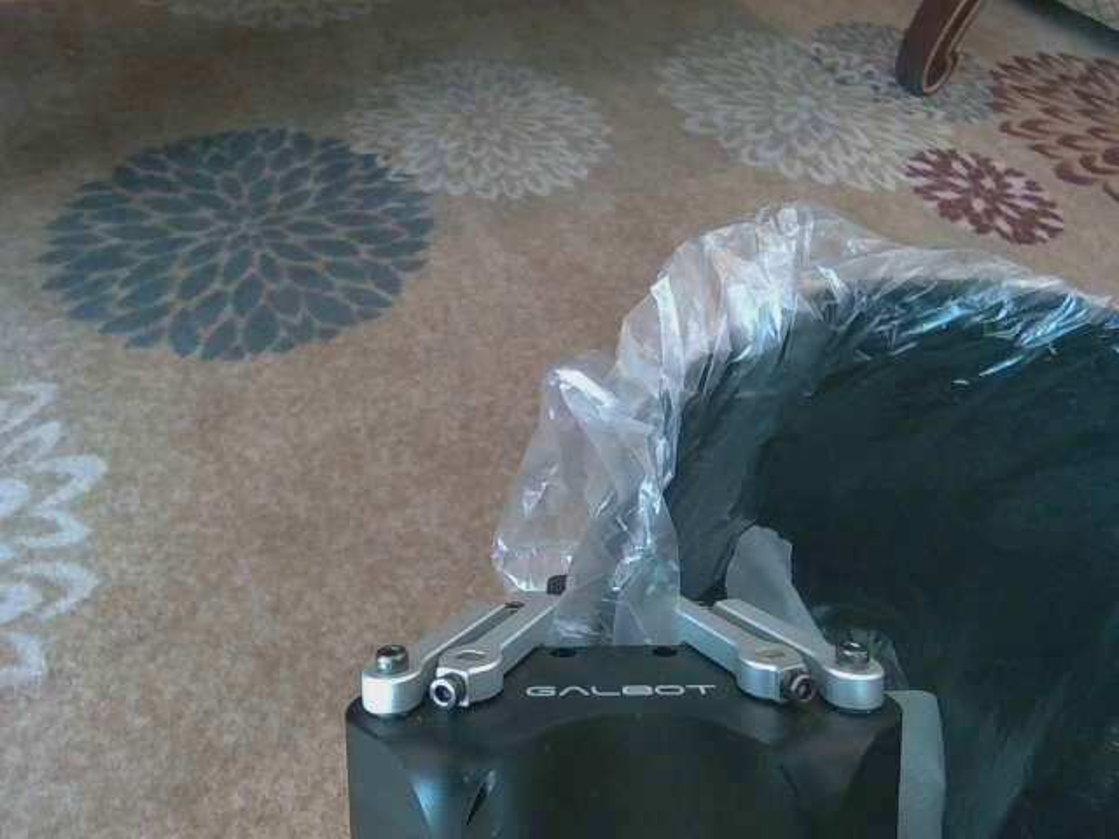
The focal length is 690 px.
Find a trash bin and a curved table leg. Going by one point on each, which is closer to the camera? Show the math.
Trash bin: at (903, 409), depth ≈ 23.4 cm
Curved table leg: at (927, 56), depth ≈ 103.6 cm
Comparison: 23.4 < 103.6
Answer: trash bin
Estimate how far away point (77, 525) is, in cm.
49.9
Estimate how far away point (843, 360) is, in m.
0.217
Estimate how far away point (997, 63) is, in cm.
120.9
